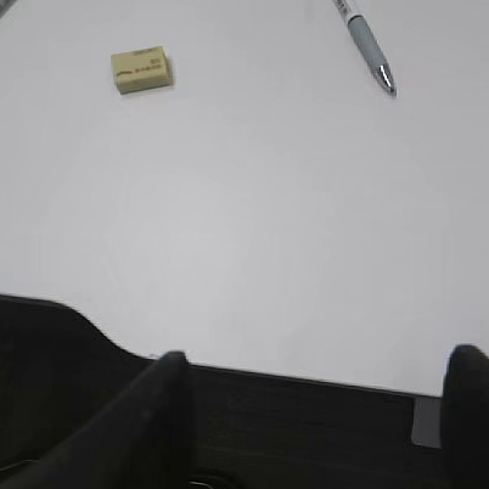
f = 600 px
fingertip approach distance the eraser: 11.0 in
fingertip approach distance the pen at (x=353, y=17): 12.1 in
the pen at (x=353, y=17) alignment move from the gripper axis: right: 1.0 in and up: 2.4 in
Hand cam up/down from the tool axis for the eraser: up
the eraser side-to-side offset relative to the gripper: left: 4.1 in
